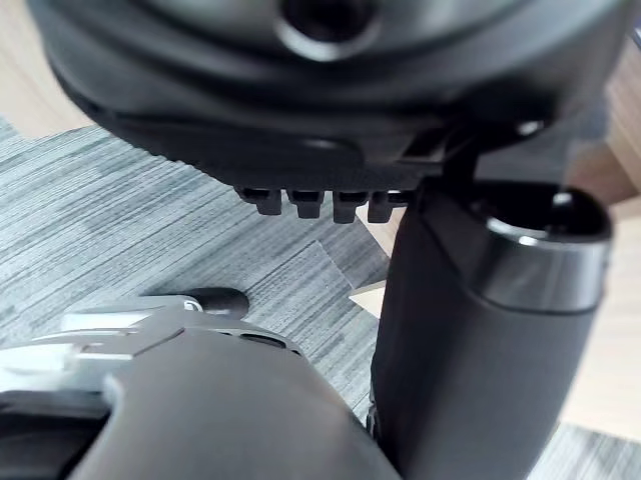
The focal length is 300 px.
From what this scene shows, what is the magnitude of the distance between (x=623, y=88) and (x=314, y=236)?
503mm

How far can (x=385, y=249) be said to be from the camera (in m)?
0.689

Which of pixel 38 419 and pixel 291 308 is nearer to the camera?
pixel 38 419

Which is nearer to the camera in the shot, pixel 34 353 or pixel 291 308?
pixel 34 353

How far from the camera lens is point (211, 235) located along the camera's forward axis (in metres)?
0.580

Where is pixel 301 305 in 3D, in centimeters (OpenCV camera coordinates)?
(-6.3, 10.2, 61.3)

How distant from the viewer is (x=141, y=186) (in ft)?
1.816

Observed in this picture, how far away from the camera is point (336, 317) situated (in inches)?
24.84

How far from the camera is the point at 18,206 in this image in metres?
0.483

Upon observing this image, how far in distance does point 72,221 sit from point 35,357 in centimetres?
54.5

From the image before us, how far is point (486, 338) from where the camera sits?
0.042 m

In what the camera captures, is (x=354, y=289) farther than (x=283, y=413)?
Yes

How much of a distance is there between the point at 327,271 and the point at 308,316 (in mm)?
103

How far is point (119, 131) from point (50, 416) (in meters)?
0.064

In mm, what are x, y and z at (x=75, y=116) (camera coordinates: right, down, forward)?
(-401, -218, 461)

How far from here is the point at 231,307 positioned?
0.559m

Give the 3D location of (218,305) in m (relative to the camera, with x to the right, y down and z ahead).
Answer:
(-0.211, 0.092, 0.552)

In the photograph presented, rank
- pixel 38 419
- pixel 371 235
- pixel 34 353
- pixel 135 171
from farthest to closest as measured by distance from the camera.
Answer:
pixel 371 235 → pixel 135 171 → pixel 34 353 → pixel 38 419

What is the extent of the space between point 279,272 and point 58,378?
20.79 inches

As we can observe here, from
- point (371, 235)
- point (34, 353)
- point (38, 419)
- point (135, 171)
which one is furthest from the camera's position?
point (371, 235)

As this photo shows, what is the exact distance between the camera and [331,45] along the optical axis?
1.50 inches

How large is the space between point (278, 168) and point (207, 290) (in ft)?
1.812

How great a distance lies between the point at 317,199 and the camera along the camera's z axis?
12.3 centimetres
